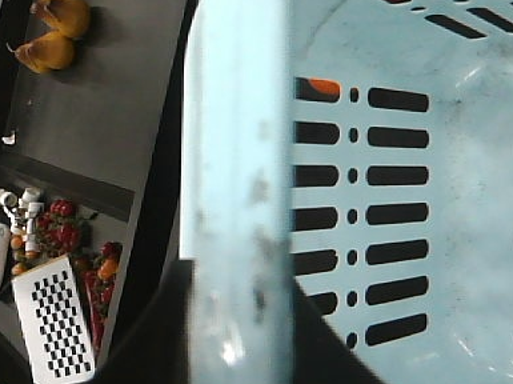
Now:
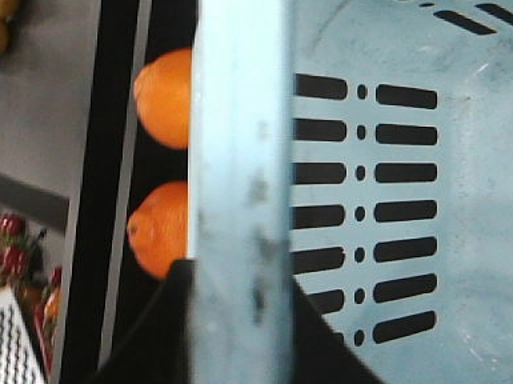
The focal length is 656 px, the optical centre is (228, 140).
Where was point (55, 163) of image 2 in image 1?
[111, 158]
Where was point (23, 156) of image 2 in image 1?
[79, 152]
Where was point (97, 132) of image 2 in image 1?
[164, 133]
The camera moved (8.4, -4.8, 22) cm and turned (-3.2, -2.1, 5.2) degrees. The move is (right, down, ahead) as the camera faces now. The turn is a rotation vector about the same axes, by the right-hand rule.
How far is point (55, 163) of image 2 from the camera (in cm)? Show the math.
Match in image 1: (111, 158)
Lens distortion: small
With the camera's turn undone = (111, 158) rotated by (3.2, 2.1, -5.2) degrees = (136, 131)
Parallax in x = 136 - 55 = 81 px
Pixels from centre = 136 - 228 = -92 px
Depth = (focal length × move right - pixels from centre × move ahead) / parallax = (656 × 8.4 - (-92) × 22) / 81 = (5510.4 - (-2024)) / 81 = 7534.4 / 81 = 93.0 cm
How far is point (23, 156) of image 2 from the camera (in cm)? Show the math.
Match in image 1: (79, 152)
Lens distortion: small
With the camera's turn undone = (79, 152) rotated by (3.2, 2.1, -5.2) degrees = (104, 128)
Parallax in x = 104 - 23 = 81 px
Pixels from centre = 104 - 228 = -124 px
Depth = (focal length × move right - pixels from centre × move ahead) / parallax = (656 × 8.4 - (-124) × 22) / 81 = (5510.4 - (-2728)) / 81 = 8238.4 / 81 = 101.7 cm
